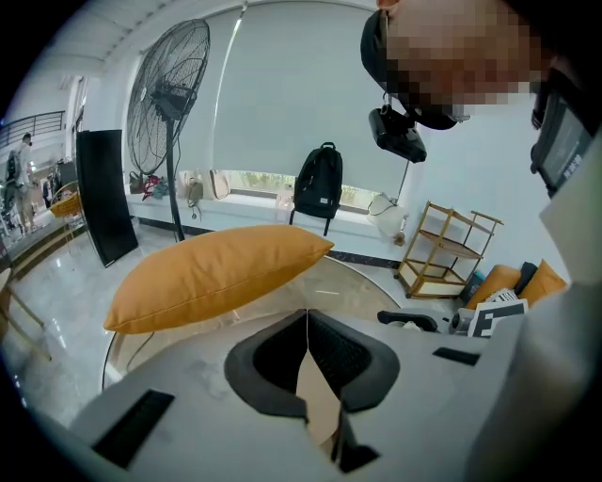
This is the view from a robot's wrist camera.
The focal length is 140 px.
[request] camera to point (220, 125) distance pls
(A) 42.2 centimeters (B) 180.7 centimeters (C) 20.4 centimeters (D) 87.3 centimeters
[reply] (D) 87.3 centimeters
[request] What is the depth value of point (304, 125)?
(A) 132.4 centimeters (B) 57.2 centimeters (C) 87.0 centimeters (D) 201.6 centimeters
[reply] (C) 87.0 centimeters
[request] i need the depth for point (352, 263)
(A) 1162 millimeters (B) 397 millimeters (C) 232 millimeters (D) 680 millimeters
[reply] (A) 1162 millimeters
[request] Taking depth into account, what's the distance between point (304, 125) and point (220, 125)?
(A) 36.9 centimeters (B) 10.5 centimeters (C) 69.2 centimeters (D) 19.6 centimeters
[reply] (C) 69.2 centimeters
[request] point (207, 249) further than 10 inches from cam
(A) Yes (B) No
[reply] (B) No
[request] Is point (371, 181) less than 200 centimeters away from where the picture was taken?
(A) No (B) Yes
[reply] (B) Yes
